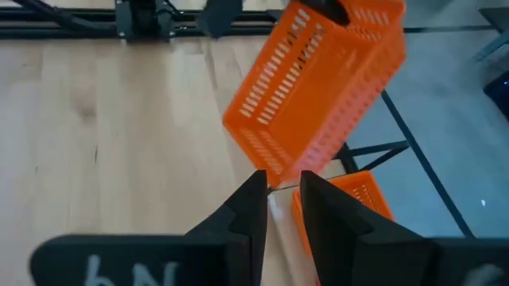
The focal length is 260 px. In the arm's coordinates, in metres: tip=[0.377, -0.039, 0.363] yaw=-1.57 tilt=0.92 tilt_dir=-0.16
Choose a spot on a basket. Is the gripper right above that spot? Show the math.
Basket: at (355, 183)
Where the gripper would land: (213, 265)
Error right in the picture: about 0.233 m
Error up in the picture: about 0.130 m
Picture right, in the arm's axes = (cos(yaw), sin(yaw)) = (cos(-1.57), sin(-1.57)) = (0.001, -1.000)
Picture up, in the arm's axes = (-sin(yaw), cos(yaw)) = (1.000, 0.001)
Move = error right * picture right + error up * picture up = 0.233 * (0.001, -1.000) + 0.130 * (1.000, 0.001) = (0.130, -0.233) m
New position = tip + move = (0.377, -0.039) + (0.130, -0.233) = (0.507, -0.272) m
Length of the move = sqrt(0.130^2 + (-0.233)^2) = 0.267 m
Lined up (within 0.02 m)? 0.267 >= 0.02, so no
